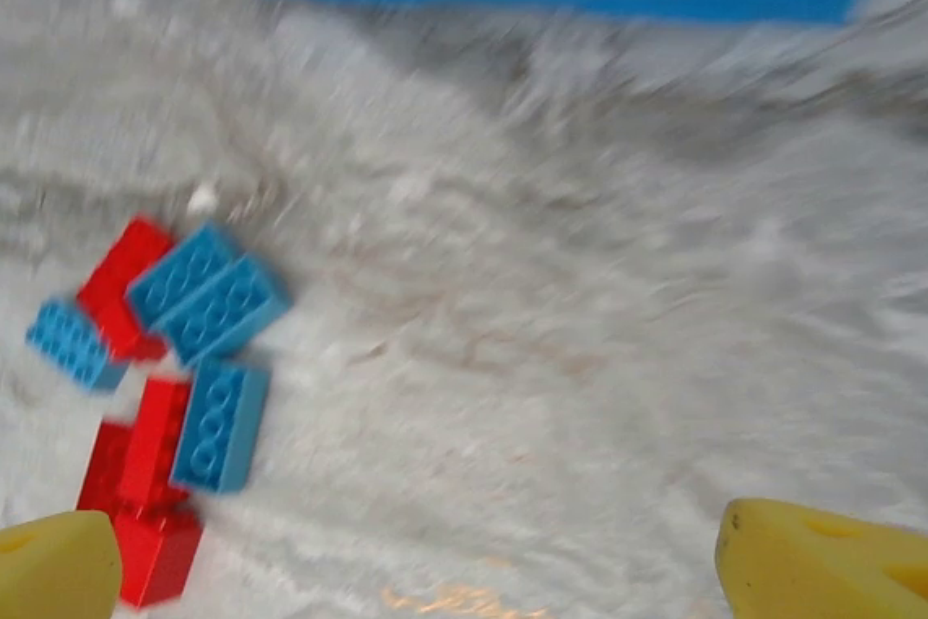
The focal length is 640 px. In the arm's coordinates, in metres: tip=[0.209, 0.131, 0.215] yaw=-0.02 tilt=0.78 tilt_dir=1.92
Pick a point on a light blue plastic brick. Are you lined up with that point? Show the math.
Light blue plastic brick: at (229, 392)
Where the gripper would land if lowered straight down: (575, 491)
Error right in the picture ≈ -0.165 m
Error up in the picture ≈ 0.051 m
Picture right, in the arm's axes = (cos(yaw), sin(yaw)) = (cos(-0.02), sin(-0.02)) = (1.000, -0.020)
Picture up, in the arm's axes = (-sin(yaw), cos(yaw)) = (0.020, 1.000)
Move = error right × picture right + error up × picture up = -0.165 × (1.000, -0.020) + 0.051 × (0.020, 1.000) = (-0.164, 0.054) m
New position = tip + move = (0.209, 0.131) + (-0.164, 0.054) = (0.045, 0.185) m
Length of the move = √((-0.164)² + 0.054²) = 0.173 m
Lined up (within 0.02 m)? 0.173 ≥ 0.02, so no
